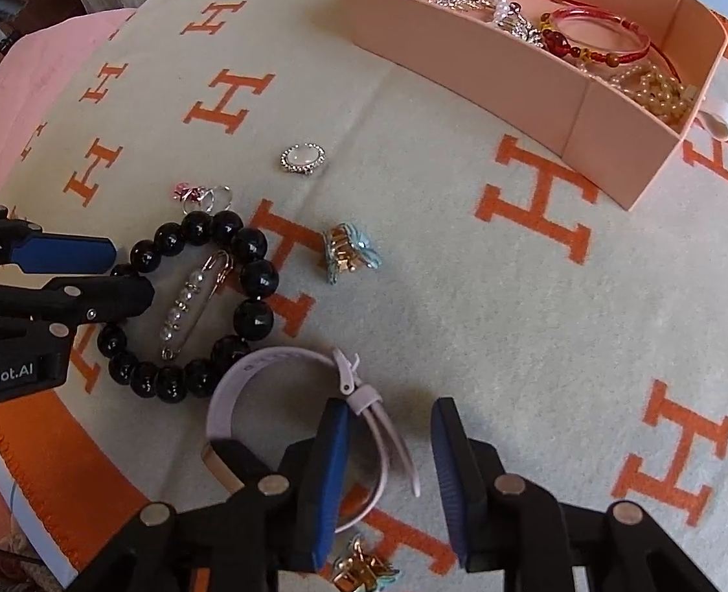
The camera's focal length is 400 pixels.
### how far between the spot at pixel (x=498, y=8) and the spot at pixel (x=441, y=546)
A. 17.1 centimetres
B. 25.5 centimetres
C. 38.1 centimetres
B

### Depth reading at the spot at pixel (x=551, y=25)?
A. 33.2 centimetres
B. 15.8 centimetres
B

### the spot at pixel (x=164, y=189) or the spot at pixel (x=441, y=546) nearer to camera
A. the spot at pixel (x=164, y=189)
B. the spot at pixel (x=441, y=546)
B

